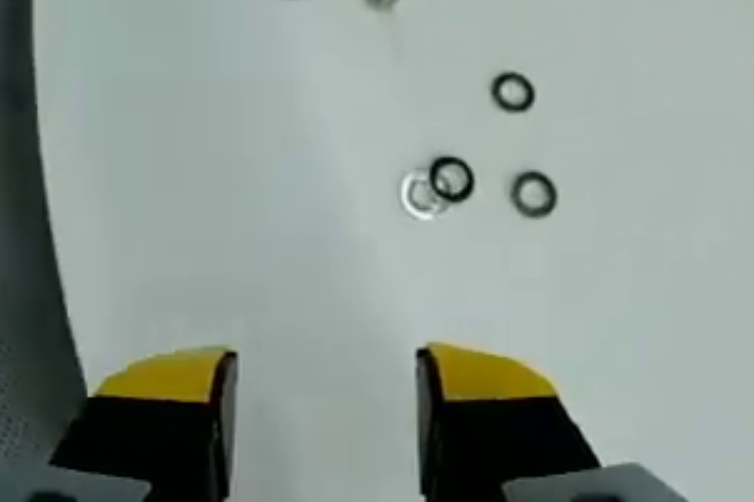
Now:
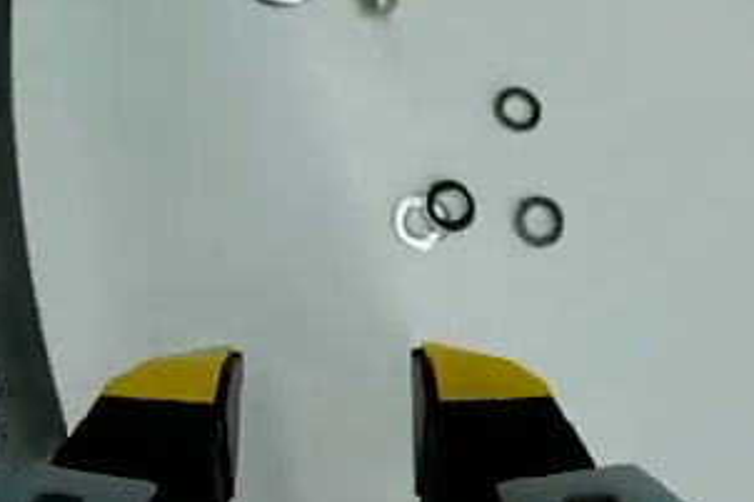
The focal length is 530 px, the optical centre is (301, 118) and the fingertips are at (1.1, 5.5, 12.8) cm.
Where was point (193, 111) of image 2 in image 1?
[208, 97]
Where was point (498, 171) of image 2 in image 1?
[495, 148]
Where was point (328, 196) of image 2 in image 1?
[336, 174]
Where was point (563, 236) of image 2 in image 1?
[556, 208]
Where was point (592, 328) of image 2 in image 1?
[586, 298]
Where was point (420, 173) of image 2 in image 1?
[422, 150]
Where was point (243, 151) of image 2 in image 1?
[256, 134]
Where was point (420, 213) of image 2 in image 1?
[423, 186]
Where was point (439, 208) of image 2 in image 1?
[440, 181]
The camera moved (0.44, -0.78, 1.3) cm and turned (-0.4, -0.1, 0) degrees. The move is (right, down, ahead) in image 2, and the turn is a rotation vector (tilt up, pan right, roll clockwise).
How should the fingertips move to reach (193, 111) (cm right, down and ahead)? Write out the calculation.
Match in image 1: (208, 97)
Lens distortion: small
Corrected for the turn = (208, 97) rotated by (0.4, 0.1, 0) degrees = (209, 93)
Disparity in y = 93 - 111 = -18 px
Pixels from centre = 93 - 118 = -25 px
Depth = (focal length · move down - pixels from centre · move ahead) / disparity = (530 · (-0.78) - (-25) · 1.3) / (-18) = (-413.4 - (-32.5)) / (-18) = -380.9 / (-18) = 21.2 cm
Right of the camera = (x - centre x) · depth / focal length = (193 - 301) · 21.2 / 530 = -4.3 cm
Down from the camera = (y - centre y) · depth / focal length = (111 - 118) · 21.2 / 530 = -0.3 cm
From the fingertips = (right, down, depth) - fingertips = (-4.3, -0.3, 21.2) - (1.1, 5.5, 12.8) = (-5.4, -5.8, 8.4) cm
If I closed now, would that point be between the fingertips? no
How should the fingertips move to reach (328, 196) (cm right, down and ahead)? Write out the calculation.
Match in image 1: (336, 174)
Lens distortion: small
Corrected for the turn = (336, 174) rotated by (0.4, 0.1, 0) degrees = (337, 170)
Disparity in y = 170 - 196 = -26 px
Pixels from centre = 170 - 118 = 52 px
Depth = (focal length · move down - pixels from centre · move ahead) / disparity = (530 · (-0.78) - 52 · 1.3) / (-26) = (-413.4 - 67.6) / (-26) = -481 / (-26) = 18.5 cm
Right of the camera = (x - centre x) · depth / focal length = (328 - 301) · 18.5 / 530 = 0.9 cm
Down from the camera = (y - centre y) · depth / focal length = (196 - 118) · 18.5 / 530 = 2.7 cm
From the fingertips = (right, down, depth) - fingertips = (0.9, 2.7, 18.5) - (1.1, 5.5, 12.8) = (-0.2, -2.8, 5.7) cm
If I closed now, would that point be between the fingertips? no
